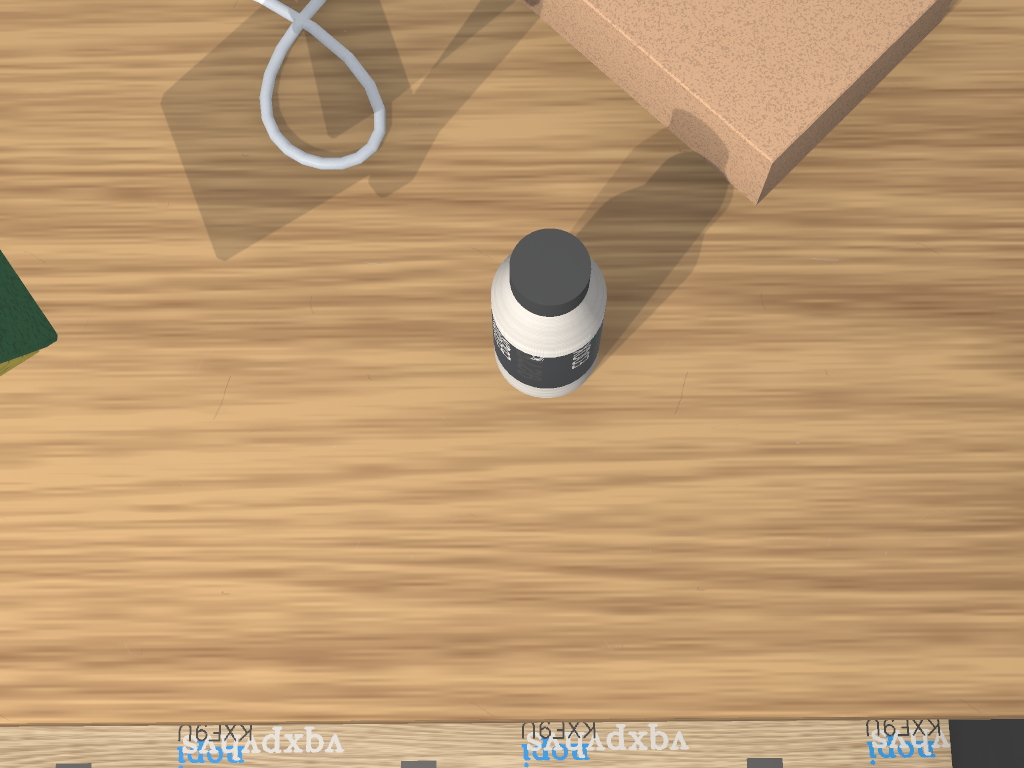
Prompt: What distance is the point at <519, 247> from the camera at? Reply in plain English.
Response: It's 54.8 centimetres away.

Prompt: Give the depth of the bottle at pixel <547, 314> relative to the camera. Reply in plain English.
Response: Approximately 55.2 centimetres.

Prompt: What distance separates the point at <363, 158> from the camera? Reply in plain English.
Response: It's roughly 66.3 centimetres from the lens.

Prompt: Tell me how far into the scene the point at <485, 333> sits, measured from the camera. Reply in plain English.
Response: 64.5 centimetres from the camera.

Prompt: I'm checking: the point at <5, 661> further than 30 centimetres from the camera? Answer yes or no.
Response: yes

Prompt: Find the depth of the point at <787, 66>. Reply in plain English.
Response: The point at <787, 66> sits about 62.7 centimetres away.

